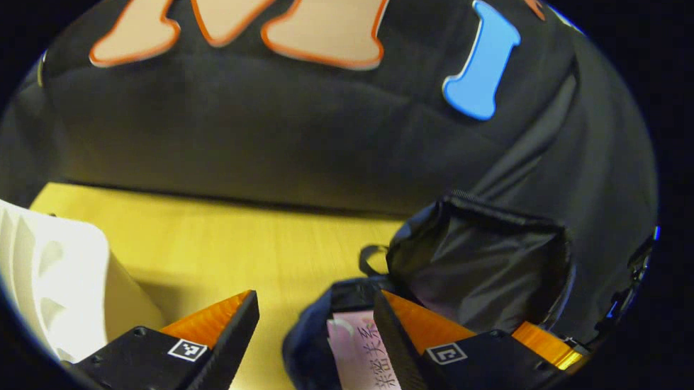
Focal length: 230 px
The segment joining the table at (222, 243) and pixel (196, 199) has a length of 12.4 centimetres.
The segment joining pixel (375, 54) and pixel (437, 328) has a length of 27.3 centimetres.
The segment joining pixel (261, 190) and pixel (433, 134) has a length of 28.3 centimetres.
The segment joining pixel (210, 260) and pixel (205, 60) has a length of 31.9 centimetres.
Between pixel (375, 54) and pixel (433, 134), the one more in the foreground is pixel (375, 54).
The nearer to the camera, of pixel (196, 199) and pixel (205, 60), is pixel (205, 60).
